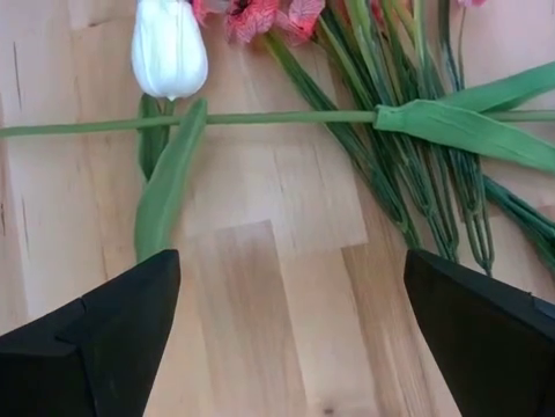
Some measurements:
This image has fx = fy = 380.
Less than 400 millimeters between the lens and the spot at pixel (345,203)? Yes or no?
yes
In terms of depth, which comes first from the camera: the white tulip seen at (170,48) or the spot at pixel (35,165)?
the white tulip seen at (170,48)
How far does the camera sit from the spot at pixel (457,213)? No need to be exact.
180 millimeters
How much distance separates the camera from the spot at pixel (508,207)? No need to be exact.
176 millimeters
how far away is the spot at pixel (235,264) from the camera in this shot
No need to be exact.
191 millimeters
Depth estimate for the spot at pixel (468,131), please. No need to be exact.
165 millimeters
the depth at the spot at pixel (357,284)? No need to be exact.
185 millimeters
